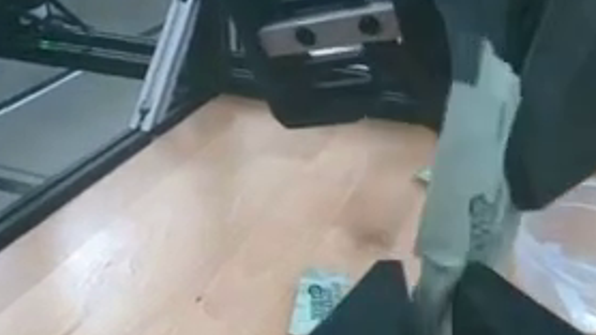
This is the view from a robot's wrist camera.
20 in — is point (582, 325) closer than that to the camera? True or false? true
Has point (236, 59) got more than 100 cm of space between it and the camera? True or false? false
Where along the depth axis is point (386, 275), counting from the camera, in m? ~0.099 m
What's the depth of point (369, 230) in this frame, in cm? ~46.1 cm
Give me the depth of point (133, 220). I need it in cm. ~47.4 cm
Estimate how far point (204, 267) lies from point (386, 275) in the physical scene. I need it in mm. ~337 mm
